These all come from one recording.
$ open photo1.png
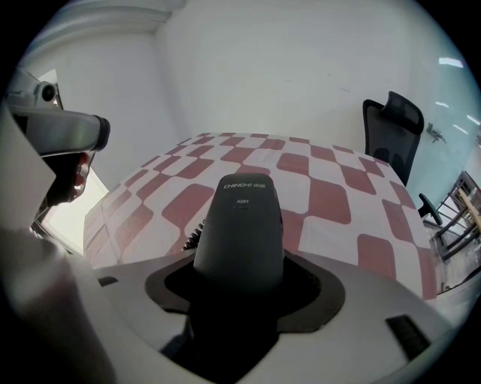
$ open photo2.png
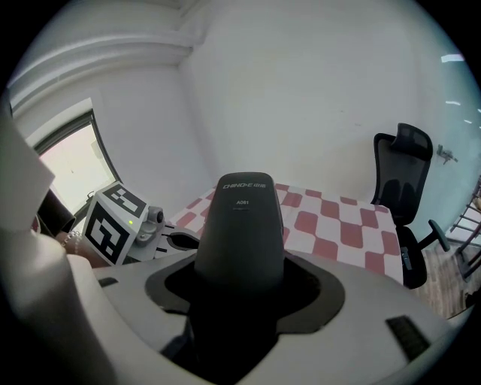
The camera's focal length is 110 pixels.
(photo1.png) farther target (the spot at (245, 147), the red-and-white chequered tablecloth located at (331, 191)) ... The spot at (245, 147).
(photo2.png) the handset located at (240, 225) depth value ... 3.1 inches.
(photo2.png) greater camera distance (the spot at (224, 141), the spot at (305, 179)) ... The spot at (224, 141).
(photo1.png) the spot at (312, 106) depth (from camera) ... 23.2 inches.
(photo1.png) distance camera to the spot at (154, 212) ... 6.5 inches.
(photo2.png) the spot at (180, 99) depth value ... 41.6 inches.
